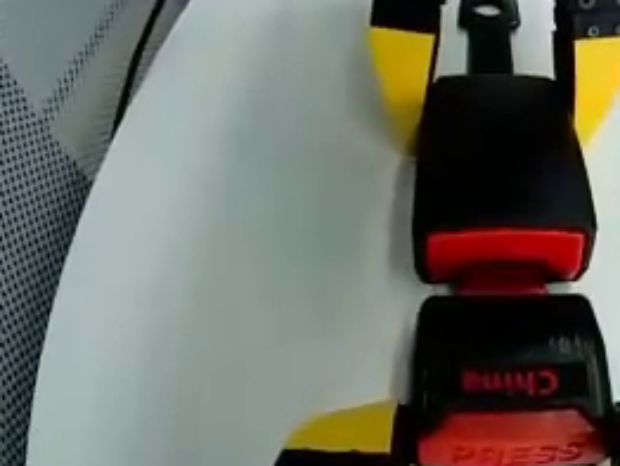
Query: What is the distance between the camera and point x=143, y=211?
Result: approx. 19.5 centimeters
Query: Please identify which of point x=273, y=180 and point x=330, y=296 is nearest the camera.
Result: point x=330, y=296
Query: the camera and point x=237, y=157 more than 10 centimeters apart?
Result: yes
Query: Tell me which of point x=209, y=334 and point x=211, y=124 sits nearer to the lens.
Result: point x=209, y=334
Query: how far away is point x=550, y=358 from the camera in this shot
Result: approx. 10.6 centimeters
